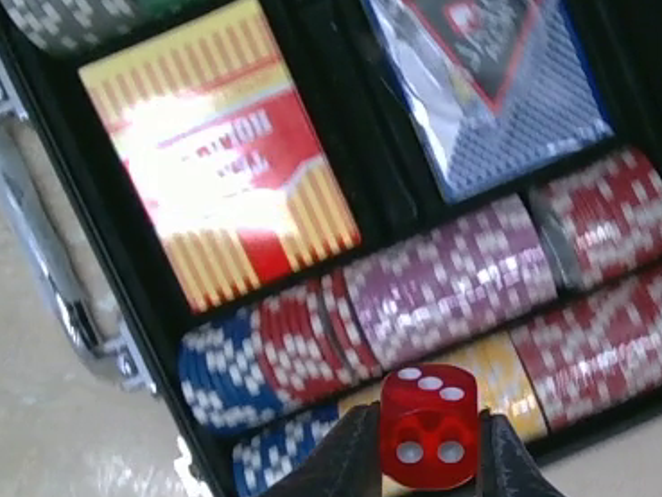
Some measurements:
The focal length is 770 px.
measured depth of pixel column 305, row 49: 29 cm
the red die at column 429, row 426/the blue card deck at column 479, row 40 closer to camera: the red die
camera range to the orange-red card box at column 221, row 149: 28 cm
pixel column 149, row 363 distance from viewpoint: 28 cm
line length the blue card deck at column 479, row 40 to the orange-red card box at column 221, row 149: 10 cm
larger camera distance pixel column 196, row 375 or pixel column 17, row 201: pixel column 17, row 201
